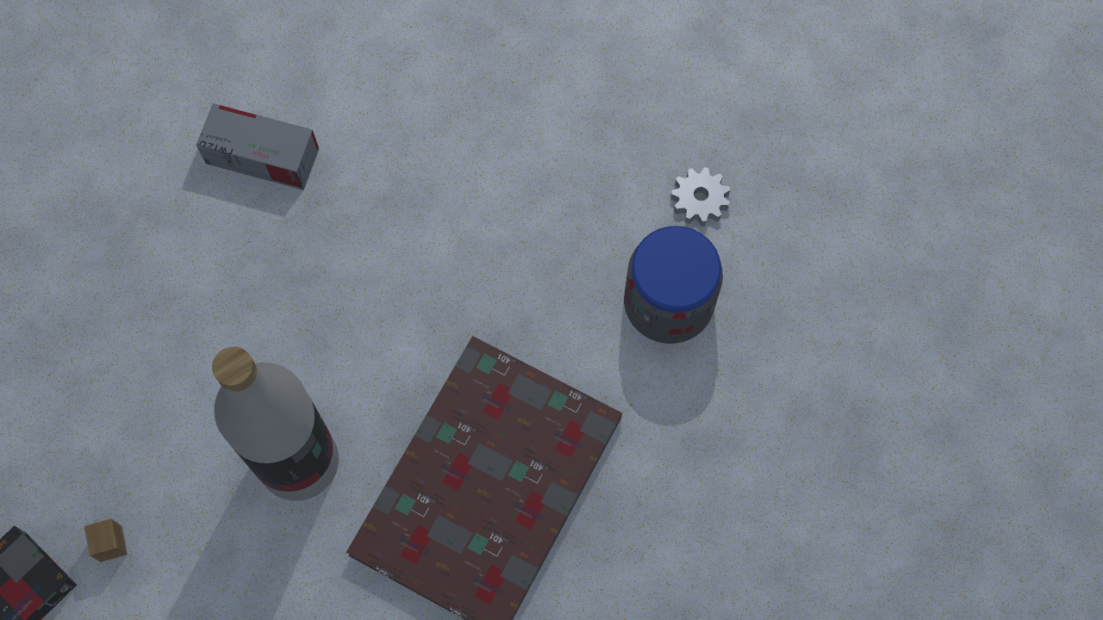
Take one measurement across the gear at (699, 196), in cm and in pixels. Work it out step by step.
True size: about 5.4 cm
Edges: (670, 196), (725, 196)
Size in the image = 725 - 670 = 55 px
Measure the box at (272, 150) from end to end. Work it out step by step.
True size: about 11.1 cm
Edges: (201, 131), (314, 161)
Size in the image = sqrt((314 - 201)^2 + (161 - 131)^2) = 117 px
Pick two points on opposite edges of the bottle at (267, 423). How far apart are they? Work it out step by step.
True size: about 7.3 cm
Edges: (234, 450), (306, 393)
Size in the image = sqrt((306 - 234)^2 + (450 - 393)^2) = 92 px
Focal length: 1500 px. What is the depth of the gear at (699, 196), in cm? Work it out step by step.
Distance from the camera = focal length * true size / size in the image = 1500 * 5.4 / 55 = 147.3 cm
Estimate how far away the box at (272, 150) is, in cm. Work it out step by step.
Distance from the camera = focal length * true size / size in the image = 1500 * 11.1 / 117 = 142.3 cm
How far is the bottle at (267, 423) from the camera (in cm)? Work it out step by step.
Distance from the camera = focal length * true size / size in the image = 1500 * 7.3 / 92 = 119.0 cm
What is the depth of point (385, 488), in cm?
136.4
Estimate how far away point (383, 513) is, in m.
1.357
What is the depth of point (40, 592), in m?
1.322
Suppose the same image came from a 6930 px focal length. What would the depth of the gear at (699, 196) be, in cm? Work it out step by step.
Distance from the camera = focal length * true size / size in the image = 6930 * 5.4 / 55 = 680.4 cm
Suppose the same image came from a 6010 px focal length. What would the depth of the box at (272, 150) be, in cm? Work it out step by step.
Distance from the camera = focal length * true size / size in the image = 6010 * 11.1 / 117 = 570.2 cm
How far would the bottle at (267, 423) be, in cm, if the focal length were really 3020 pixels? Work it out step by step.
Distance from the camera = focal length * true size / size in the image = 3020 * 7.3 / 92 = 239.6 cm
